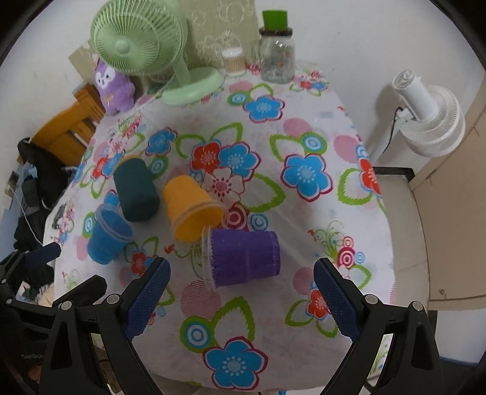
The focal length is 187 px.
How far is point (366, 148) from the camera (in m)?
0.762
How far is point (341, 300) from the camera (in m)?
0.074
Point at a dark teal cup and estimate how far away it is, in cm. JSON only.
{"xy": [135, 189], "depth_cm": 25.1}
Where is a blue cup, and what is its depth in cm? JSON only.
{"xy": [108, 238], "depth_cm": 22.0}
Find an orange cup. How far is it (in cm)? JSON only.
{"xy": [190, 209], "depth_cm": 19.7}
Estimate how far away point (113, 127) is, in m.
0.421
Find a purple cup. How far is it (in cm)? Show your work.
Position in the image: (243, 257)
Endpoints: (240, 229), (242, 284)
Apparent size = √((242 - 240)² + (284 - 229)²) = 55 px
Physical size ≈ 5.8 cm
Distance from the camera = focal length × physical size / apparent size = 187 × 5.8 / 55 = 19.7 cm
